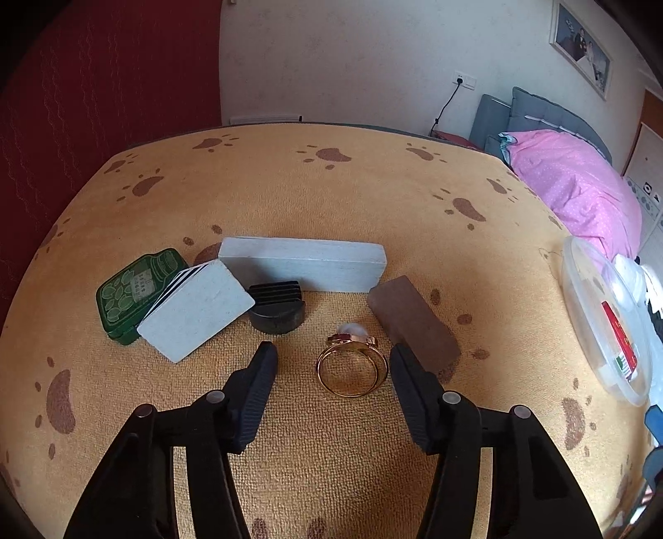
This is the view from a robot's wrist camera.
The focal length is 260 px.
* **the spot at <223, 76>/the spot at <252, 266> closer to camera:** spot at <252, 266>
* **point-to-point distance the spot at <538, 188>–the spot at <223, 76> (millimetres):** 1730
* **the spot at <142, 340> vs the spot at <231, 221> nearer:** spot at <142, 340>
* **the spot at <145, 350> or the spot at <538, 188> farther away:** spot at <538, 188>
